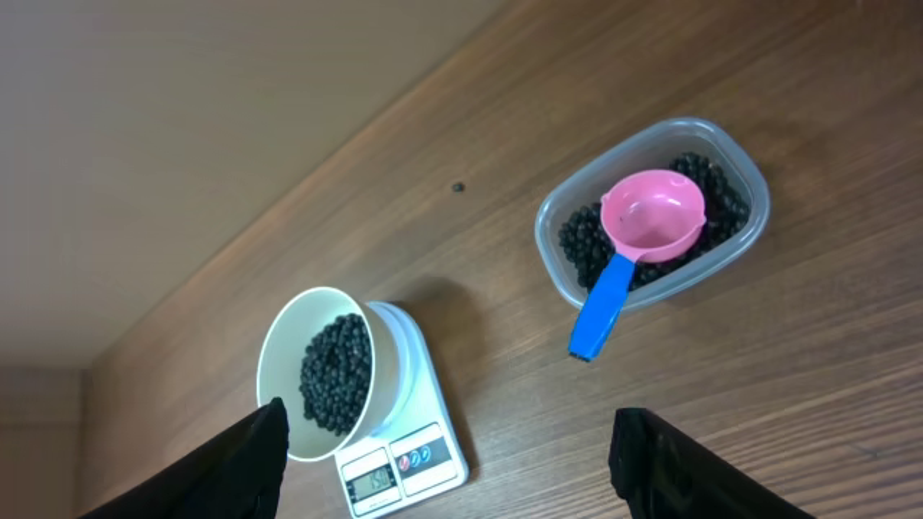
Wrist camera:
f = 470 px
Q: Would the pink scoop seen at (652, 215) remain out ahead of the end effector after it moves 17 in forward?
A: No.
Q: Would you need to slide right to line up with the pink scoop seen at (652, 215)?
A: Yes.
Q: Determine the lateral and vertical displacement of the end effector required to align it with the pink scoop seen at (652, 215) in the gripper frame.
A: Right 6.1 in, down 2.0 in.
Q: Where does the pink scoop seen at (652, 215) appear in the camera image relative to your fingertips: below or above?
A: Above.
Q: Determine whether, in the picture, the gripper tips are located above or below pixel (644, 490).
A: Above.
